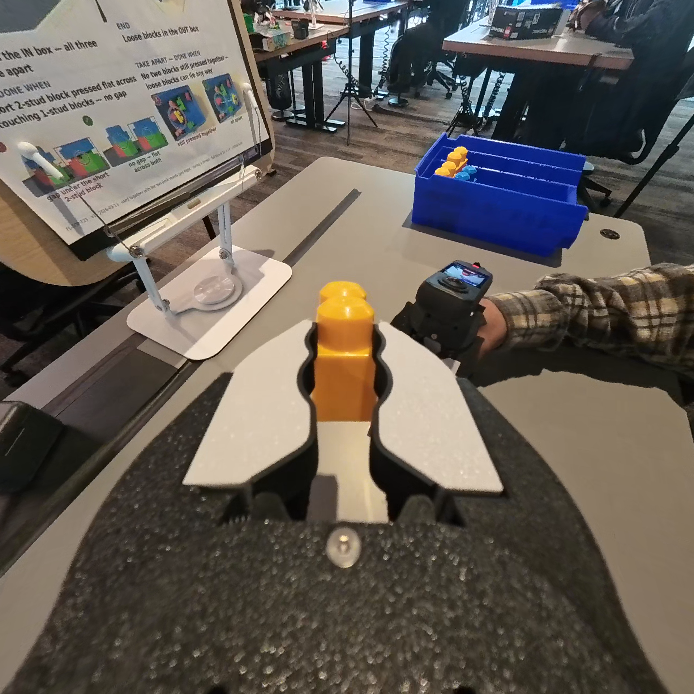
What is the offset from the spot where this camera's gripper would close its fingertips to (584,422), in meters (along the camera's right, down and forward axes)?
(0.284, 0.099, 0.203)

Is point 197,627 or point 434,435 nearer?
point 197,627

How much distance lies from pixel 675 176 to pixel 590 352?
3.348 meters

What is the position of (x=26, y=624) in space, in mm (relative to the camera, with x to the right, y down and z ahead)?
(-260, 226, 236)

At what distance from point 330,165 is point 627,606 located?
0.908 m

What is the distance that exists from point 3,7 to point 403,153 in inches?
114.81

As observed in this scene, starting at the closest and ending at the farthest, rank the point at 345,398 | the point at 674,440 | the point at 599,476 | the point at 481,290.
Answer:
1. the point at 345,398
2. the point at 481,290
3. the point at 599,476
4. the point at 674,440

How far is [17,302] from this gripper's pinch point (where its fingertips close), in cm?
126.3

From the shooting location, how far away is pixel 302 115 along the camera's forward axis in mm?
3109

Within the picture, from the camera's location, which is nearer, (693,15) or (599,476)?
(599,476)

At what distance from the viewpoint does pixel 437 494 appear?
0.063 m

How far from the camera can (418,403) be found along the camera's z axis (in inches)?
3.31

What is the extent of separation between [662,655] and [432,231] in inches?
23.42

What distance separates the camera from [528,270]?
20.18 inches

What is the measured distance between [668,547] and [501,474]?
1.221ft

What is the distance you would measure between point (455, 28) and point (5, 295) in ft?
14.934

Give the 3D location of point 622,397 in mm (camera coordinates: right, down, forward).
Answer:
(347, 64, 367)

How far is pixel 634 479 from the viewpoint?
1.013 ft

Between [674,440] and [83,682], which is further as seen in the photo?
[674,440]

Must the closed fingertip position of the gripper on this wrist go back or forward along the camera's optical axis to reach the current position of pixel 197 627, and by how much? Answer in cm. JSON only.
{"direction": "back", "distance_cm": 10.3}

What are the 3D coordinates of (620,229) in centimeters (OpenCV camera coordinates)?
(55.9, -24.0, 59.4)

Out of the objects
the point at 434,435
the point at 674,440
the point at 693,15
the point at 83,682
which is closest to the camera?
the point at 83,682

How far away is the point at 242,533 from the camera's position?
5.1 centimetres

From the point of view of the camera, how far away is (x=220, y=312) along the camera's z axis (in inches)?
17.32

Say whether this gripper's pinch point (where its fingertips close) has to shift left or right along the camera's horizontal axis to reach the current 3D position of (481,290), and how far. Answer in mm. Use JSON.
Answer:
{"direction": "right", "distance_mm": 114}

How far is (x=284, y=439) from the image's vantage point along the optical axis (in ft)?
0.238

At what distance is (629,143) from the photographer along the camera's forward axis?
149.9 cm
